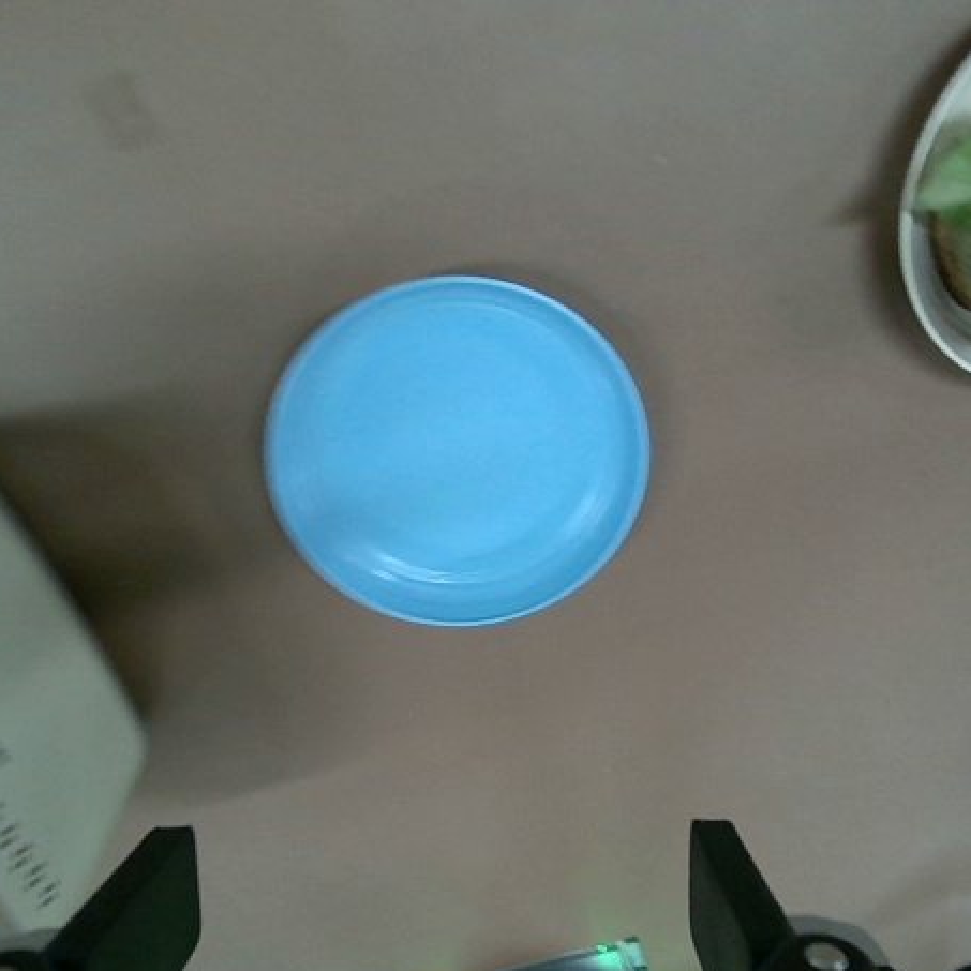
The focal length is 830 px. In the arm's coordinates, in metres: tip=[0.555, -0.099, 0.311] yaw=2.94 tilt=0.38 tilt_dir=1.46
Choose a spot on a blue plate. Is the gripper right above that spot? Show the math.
Blue plate: at (459, 427)
Spot straight below the gripper: (457, 379)
Offset right in the picture ≈ 0.000 m
Offset up in the picture ≈ -0.026 m
Picture right, in the arm's axes = (cos(yaw), sin(yaw)) = (cos(2.94), sin(2.94)) = (-0.980, 0.200)
Picture up, in the arm's axes = (-sin(yaw), cos(yaw)) = (-0.200, -0.980)
Move = offset right · picture right + offset up · picture up = 0.000 · (-0.980, 0.200) + (-0.026) · (-0.200, -0.980) = (0.005, 0.025) m
Target = tip + move = (0.555, -0.099) + (0.005, 0.025) = (0.560, -0.074) m
Distance to move = √(0.005² + 0.025²) = 0.025 m
Lined up (within 0.02 m)? 0.025 ≥ 0.02, so no
